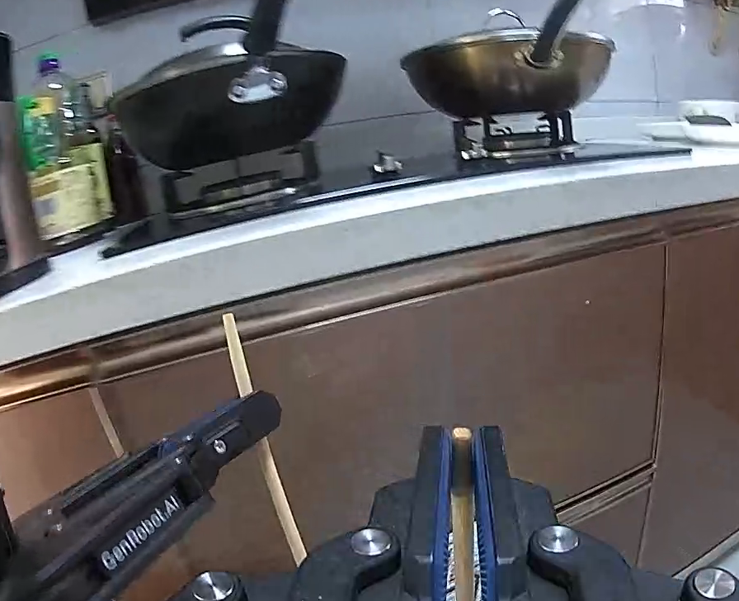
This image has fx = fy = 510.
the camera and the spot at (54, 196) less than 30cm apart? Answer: No
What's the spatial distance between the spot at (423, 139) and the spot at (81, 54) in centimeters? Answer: About 69.5cm
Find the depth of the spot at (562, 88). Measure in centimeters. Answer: About 60.8cm
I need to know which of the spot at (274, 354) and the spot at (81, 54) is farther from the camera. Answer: The spot at (81, 54)
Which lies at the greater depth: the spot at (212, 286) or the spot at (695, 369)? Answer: The spot at (695, 369)
